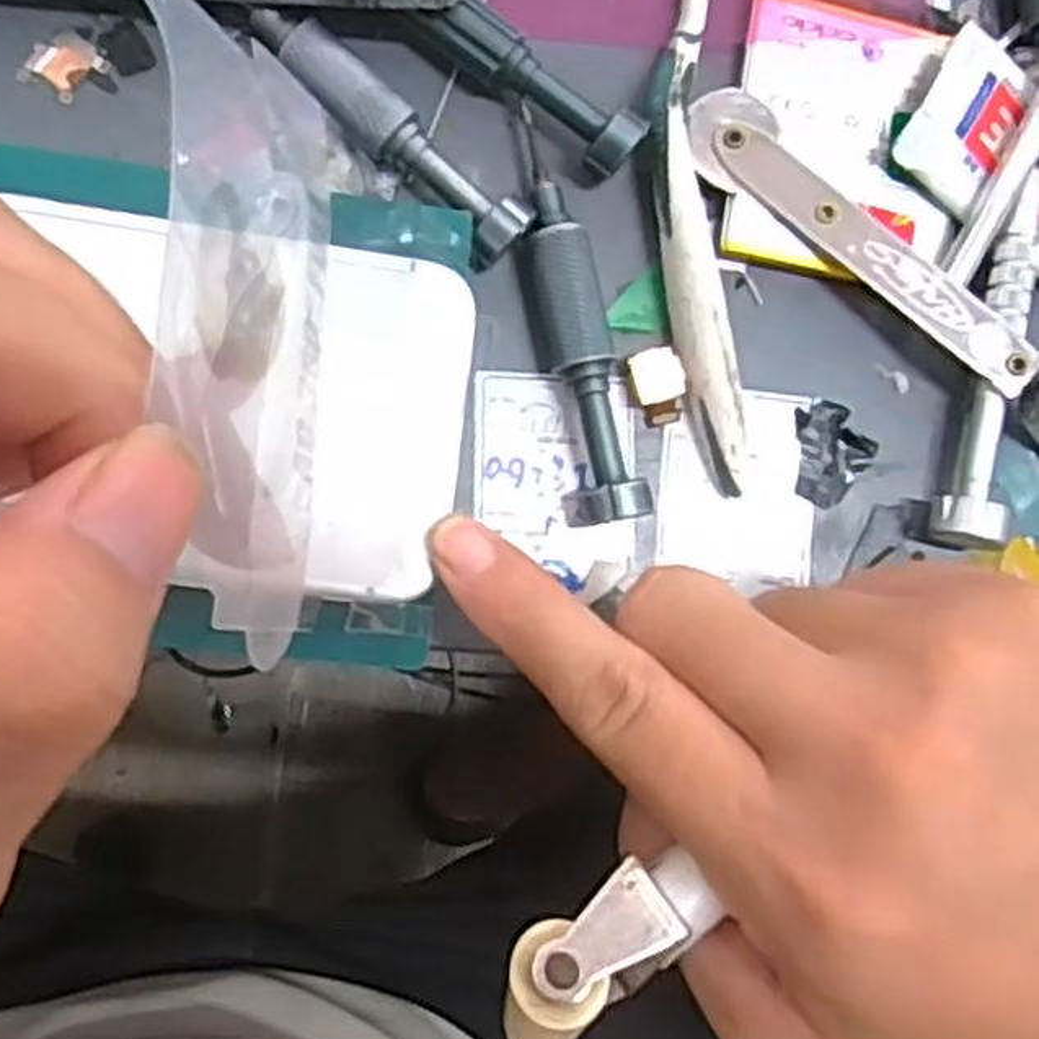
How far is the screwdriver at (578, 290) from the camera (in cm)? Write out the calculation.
Edge pixels: (524, 103), (605, 525)
Real size across the view ≈ 10.4 cm
Size in the image = sqrt((605 - 524)^2 + (525 - 103)^2) = 430 px
Focal length ≈ 1120 px
Distance = focal length * real size / size in the image = 1120 * 10.4 / 430 = 27.1 cm
